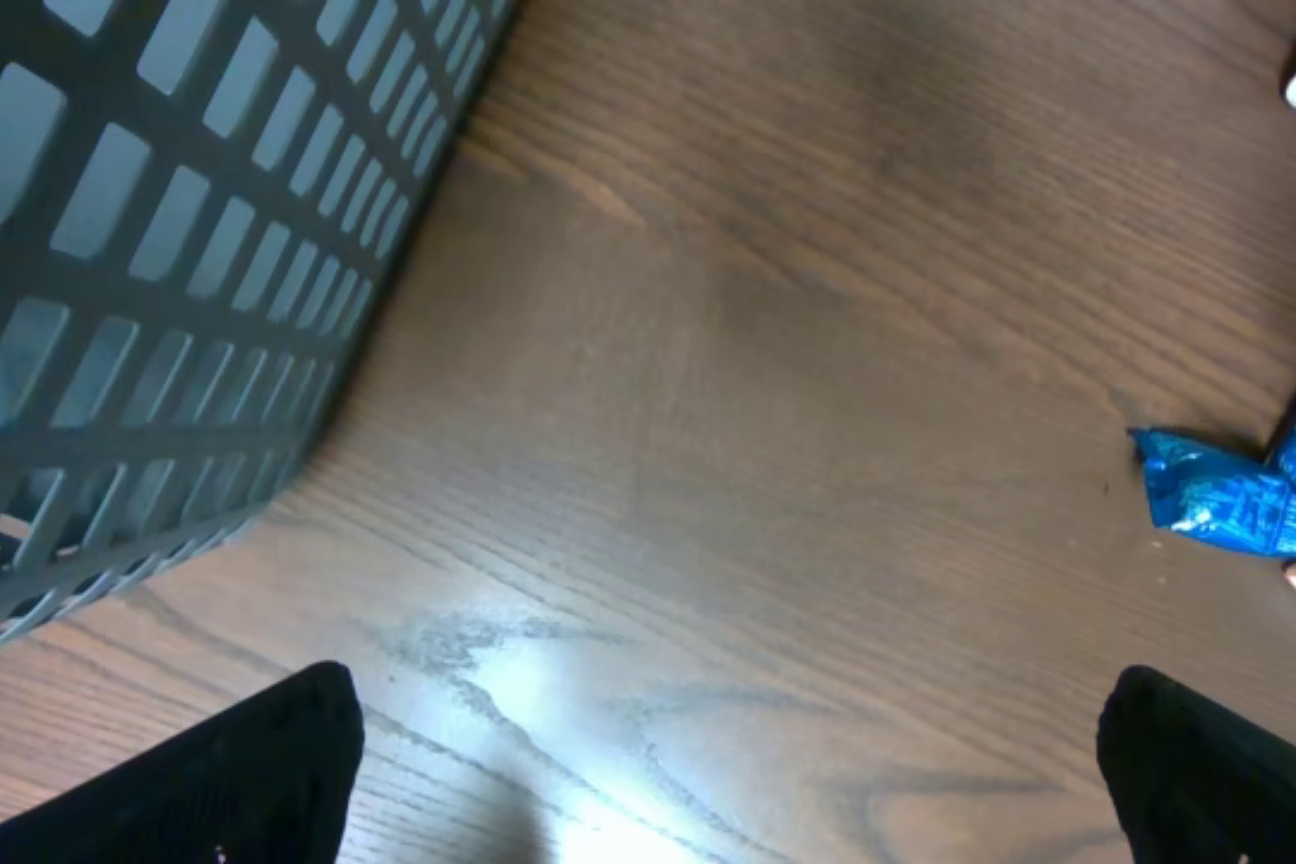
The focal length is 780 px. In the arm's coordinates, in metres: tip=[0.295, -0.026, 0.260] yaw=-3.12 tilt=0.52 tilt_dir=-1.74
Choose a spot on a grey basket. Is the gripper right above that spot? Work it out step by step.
Grey basket: at (200, 140)
Going straight down, the gripper lands at: (658, 533)
Gap right in the picture ≈ -0.111 m
Gap up in the picture ≈ 0.103 m
Picture right, in the arm's axes = (cos(yaw), sin(yaw)) = (cos(-3.12), sin(-3.12)) = (-1.000, -0.022)
Picture up, in the arm's axes = (-sin(yaw), cos(yaw)) = (0.022, -1.000)
Move = gap right × picture right + gap up × picture up = -0.111 × (-1.000, -0.022) + 0.103 × (0.022, -1.000) = (0.113, -0.101) m
New position = tip + move = (0.295, -0.026) + (0.113, -0.101) = (0.408, -0.127) m
Length of the move = √(0.113² + (-0.101)²) = 0.152 m
Lined up (within 0.02 m)? 0.152 ≥ 0.02, so no
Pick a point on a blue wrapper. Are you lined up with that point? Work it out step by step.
Blue wrapper: at (1225, 500)
Going straight down, the gripper lands at: (658, 533)
Gap right in the picture ≈ 0.255 m
Gap up in the picture ≈ 0.018 m
Picture right, in the arm's axes = (cos(yaw), sin(yaw)) = (cos(-3.12), sin(-3.12)) = (-1.000, -0.022)
Picture up, in the arm's axes = (-sin(yaw), cos(yaw)) = (0.022, -1.000)
Move = gap right × picture right + gap up × picture up = 0.255 × (-1.000, -0.022) + 0.018 × (0.022, -1.000) = (-0.255, -0.024) m
New position = tip + move = (0.295, -0.026) + (-0.255, -0.024) = (0.040, -0.050) m
Length of the move = √((-0.255)² + (-0.024)²) = 0.256 m
Lined up (within 0.02 m)? 0.256 ≥ 0.02, so no
